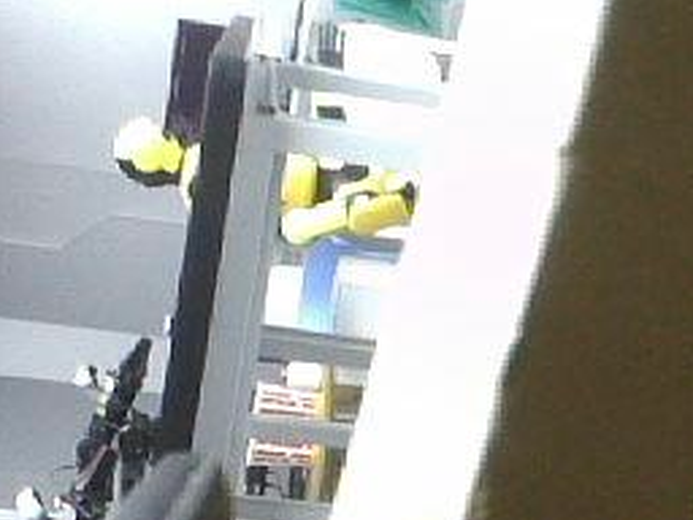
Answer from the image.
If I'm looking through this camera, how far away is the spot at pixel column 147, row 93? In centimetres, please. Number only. 475
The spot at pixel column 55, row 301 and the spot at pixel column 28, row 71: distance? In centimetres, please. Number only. 87
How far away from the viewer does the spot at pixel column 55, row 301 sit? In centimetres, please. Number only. 505
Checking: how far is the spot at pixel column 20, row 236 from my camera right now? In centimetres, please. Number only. 496
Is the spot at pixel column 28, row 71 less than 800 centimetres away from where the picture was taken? Yes.
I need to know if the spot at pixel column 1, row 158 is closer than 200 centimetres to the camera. No.
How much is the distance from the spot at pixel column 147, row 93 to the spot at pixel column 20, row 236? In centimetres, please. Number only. 72
